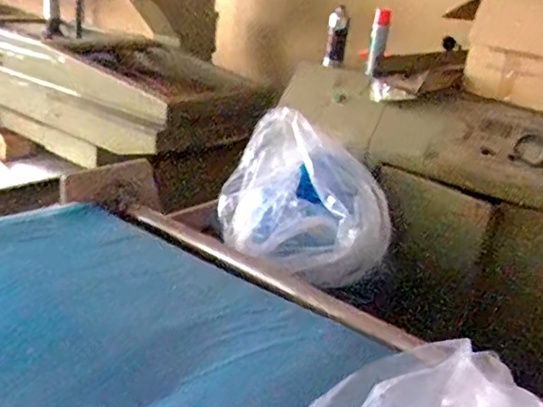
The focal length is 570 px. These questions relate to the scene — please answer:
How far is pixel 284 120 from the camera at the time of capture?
1553 mm

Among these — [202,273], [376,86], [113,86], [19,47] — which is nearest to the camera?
[202,273]

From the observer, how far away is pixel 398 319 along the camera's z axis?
151.3 centimetres

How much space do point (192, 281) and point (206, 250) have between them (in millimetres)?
200

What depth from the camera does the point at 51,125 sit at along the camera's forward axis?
2.405m

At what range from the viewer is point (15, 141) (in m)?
2.677

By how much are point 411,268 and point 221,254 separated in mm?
540

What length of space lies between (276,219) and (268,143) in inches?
9.78

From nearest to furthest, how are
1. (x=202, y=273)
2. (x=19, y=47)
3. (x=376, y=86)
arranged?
(x=202, y=273) → (x=376, y=86) → (x=19, y=47)

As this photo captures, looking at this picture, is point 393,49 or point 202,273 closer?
point 202,273

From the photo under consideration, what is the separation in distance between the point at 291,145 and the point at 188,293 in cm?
64.4

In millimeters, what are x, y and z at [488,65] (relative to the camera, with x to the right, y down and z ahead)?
(593, -378, 1522)

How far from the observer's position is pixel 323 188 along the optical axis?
1396 millimetres

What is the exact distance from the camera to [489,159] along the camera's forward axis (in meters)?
1.544

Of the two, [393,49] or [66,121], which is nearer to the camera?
[66,121]

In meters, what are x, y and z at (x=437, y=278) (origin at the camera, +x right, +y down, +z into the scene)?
(0.465, 0.211, 1.563)

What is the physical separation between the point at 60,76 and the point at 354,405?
7.073 ft

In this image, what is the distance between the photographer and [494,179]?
163.2cm

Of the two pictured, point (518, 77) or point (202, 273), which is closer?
point (202, 273)

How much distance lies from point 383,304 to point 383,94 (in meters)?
0.602

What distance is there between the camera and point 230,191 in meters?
1.580

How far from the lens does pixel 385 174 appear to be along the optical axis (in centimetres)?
167.0

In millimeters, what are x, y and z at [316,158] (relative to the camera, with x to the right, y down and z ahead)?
(120, -119, 1501)
